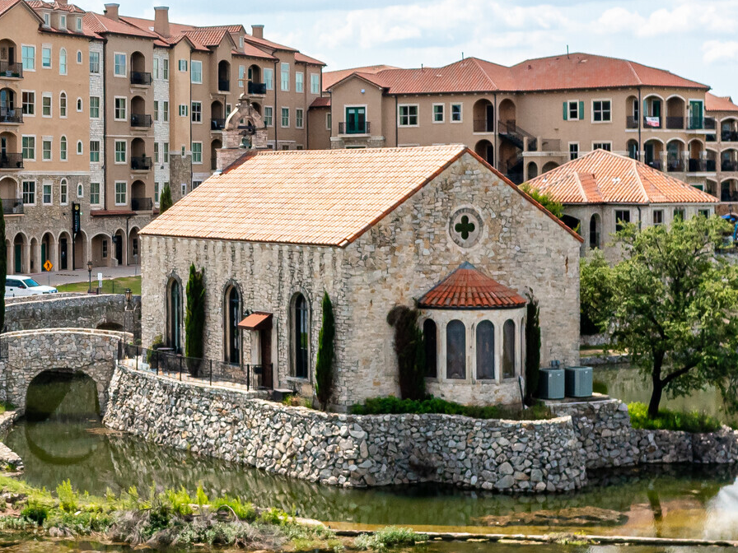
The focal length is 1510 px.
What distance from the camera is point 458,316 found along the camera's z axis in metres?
41.3

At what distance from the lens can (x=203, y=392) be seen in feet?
147

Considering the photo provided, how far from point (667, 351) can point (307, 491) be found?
12.1 meters

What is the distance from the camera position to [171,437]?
151 ft

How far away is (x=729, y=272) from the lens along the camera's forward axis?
151ft

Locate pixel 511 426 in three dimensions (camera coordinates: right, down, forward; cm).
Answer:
(370, 393, 4005)

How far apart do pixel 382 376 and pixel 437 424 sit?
2.09m

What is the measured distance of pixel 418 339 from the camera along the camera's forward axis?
41262 millimetres

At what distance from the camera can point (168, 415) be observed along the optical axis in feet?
152

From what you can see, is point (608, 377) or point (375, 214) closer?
point (375, 214)

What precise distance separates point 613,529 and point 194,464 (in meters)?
12.9

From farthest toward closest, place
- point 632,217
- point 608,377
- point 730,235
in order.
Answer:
point 632,217 → point 608,377 → point 730,235

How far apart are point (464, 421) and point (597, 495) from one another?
389 centimetres

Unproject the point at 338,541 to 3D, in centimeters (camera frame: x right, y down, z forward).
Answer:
(-69, 607, 3460)

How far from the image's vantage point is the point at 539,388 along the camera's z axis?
43.2 metres

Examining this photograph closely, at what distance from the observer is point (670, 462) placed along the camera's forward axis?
143 feet

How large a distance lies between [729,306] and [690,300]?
1152 millimetres

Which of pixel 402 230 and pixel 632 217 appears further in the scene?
pixel 632 217

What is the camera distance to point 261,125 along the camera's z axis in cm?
5860

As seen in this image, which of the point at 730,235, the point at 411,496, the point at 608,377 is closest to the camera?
the point at 411,496

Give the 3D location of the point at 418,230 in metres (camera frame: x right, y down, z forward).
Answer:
(1.32, -1.25, 41.83)

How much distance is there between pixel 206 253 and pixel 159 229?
13.3 feet
